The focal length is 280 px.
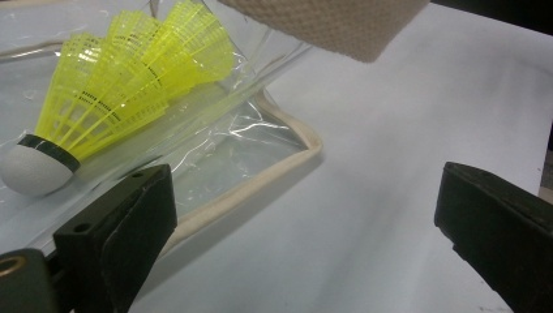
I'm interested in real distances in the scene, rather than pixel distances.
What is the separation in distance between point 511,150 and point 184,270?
10.08 inches

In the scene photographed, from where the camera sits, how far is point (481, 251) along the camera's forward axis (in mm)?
70

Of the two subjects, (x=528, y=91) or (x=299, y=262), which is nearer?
(x=299, y=262)

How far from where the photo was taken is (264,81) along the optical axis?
256 mm

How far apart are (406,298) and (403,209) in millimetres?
54

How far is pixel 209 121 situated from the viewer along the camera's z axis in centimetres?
20.7

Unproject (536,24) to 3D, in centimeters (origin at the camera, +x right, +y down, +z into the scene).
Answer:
(45.6, -23.3, 49.6)

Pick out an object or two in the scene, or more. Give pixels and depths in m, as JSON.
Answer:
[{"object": "white cork", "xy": [30, 170], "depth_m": 0.131}]

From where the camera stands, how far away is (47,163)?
13.4cm

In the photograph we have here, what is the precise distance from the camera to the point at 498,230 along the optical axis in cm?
6.5

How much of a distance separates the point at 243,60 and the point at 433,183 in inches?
7.85

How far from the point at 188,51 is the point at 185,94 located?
42 millimetres

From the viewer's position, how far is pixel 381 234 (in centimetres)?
15.6

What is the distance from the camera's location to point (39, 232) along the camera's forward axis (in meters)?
0.134

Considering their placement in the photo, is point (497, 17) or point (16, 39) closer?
point (16, 39)

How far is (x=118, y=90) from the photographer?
0.162 meters

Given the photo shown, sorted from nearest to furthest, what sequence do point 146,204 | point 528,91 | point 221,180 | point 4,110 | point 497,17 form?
point 146,204 < point 221,180 < point 4,110 < point 528,91 < point 497,17

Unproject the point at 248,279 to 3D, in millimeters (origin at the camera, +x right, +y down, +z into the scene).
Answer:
(-13, 57, 130)
